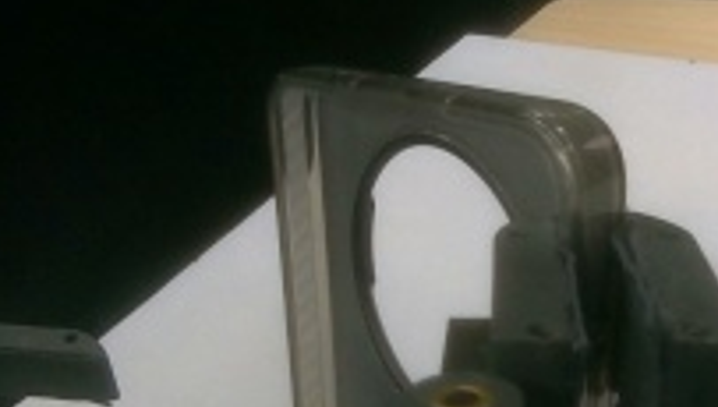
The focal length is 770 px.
(1) I need to know which of the spot at pixel (79, 51) and the spot at pixel (666, 401) is farther from the camera.
Solution: Of the two, the spot at pixel (79, 51) and the spot at pixel (666, 401), the farther is the spot at pixel (79, 51).
(2) Would you say the spot at pixel (366, 12) sits under 210 centimeters away from the camera? (Y/N)
Solution: Y
(3) How do the spot at pixel (182, 12) and the spot at pixel (192, 291) compare, which is closer to the camera?
Solution: Of the spot at pixel (182, 12) and the spot at pixel (192, 291), the shallower in depth is the spot at pixel (192, 291).
(4) From this vantage point, how far off is the spot at pixel (238, 37), in cm?
Solution: The depth of the spot at pixel (238, 37) is 99.9 centimeters.
(5) How far does the spot at pixel (504, 54) lie from the point of view of this shot, in cm?
Solution: The distance between the lens and the spot at pixel (504, 54) is 51.3 centimeters.
(6) Please estimate how far the spot at pixel (504, 54) lies from the spot at pixel (182, 12). Report lengths in cm.
Solution: The segment joining the spot at pixel (504, 54) and the spot at pixel (182, 12) has a length of 53.3 centimeters.
